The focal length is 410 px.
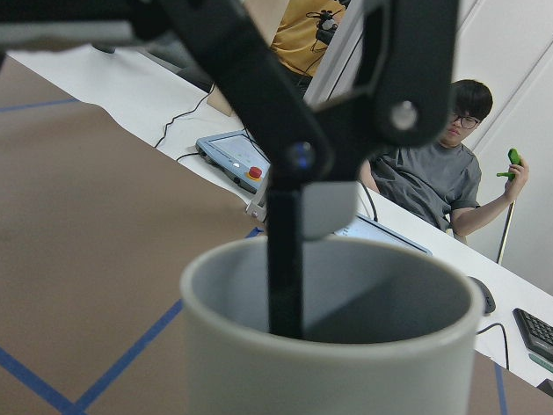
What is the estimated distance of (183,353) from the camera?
1.261 ft

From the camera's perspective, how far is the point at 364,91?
0.324 ft

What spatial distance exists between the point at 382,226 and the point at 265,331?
89.3 cm

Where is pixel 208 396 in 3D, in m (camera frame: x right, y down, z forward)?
(-0.018, 0.049, 0.106)

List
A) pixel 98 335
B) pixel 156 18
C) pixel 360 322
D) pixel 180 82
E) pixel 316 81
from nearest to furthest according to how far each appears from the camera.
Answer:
pixel 156 18 < pixel 360 322 < pixel 98 335 < pixel 316 81 < pixel 180 82

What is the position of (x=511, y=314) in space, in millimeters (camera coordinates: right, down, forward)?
(571, 260, 985)

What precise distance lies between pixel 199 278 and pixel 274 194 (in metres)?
0.040

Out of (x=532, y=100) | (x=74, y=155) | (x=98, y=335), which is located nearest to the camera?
(x=98, y=335)

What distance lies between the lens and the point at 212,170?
3.060ft

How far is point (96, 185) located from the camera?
0.536m

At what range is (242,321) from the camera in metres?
0.150

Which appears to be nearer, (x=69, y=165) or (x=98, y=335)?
(x=98, y=335)

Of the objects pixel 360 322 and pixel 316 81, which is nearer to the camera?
pixel 360 322

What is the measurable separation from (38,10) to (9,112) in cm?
60.4

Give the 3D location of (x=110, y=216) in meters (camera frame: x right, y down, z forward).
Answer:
(-0.203, 0.011, 0.498)

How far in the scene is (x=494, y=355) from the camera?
0.804 meters

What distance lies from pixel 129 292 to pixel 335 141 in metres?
0.370

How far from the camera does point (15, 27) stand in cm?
9.4

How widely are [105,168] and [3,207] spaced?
15.7cm

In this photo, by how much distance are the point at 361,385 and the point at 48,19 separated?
110 mm

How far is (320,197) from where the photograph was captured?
106 millimetres

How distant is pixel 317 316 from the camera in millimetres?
161

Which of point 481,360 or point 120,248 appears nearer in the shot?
point 120,248
